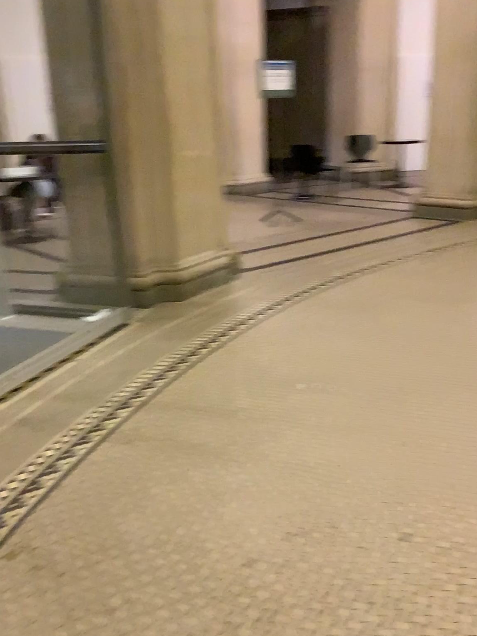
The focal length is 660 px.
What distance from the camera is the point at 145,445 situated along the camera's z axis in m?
2.76

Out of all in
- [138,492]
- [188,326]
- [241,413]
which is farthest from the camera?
[188,326]

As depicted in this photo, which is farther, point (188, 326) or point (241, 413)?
point (188, 326)

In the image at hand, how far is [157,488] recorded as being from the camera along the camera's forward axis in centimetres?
244

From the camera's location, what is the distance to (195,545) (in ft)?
6.94

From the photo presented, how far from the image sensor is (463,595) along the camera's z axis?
1861 millimetres

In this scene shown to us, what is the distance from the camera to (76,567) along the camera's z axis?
203cm

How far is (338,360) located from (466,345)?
30.6 inches

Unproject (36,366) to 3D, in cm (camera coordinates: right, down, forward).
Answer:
(-109, 26, 356)

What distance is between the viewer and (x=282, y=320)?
14.1 feet

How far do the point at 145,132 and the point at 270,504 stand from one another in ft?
10.4

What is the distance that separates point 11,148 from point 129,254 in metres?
1.06

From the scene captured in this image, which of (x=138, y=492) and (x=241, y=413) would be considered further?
(x=241, y=413)

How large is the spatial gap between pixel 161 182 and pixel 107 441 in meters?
2.56

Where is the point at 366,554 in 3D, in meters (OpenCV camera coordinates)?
(0.40, 0.73, 2.04)

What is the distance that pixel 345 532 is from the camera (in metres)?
2.15

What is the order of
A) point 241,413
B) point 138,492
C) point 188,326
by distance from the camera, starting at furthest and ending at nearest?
point 188,326 → point 241,413 → point 138,492

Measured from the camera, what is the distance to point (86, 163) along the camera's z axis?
15.3 feet

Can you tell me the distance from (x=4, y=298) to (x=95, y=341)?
1.18 m

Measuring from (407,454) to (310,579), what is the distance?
33.4 inches

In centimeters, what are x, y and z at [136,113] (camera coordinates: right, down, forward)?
(-71, -141, 462)

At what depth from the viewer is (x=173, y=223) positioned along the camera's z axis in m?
5.00
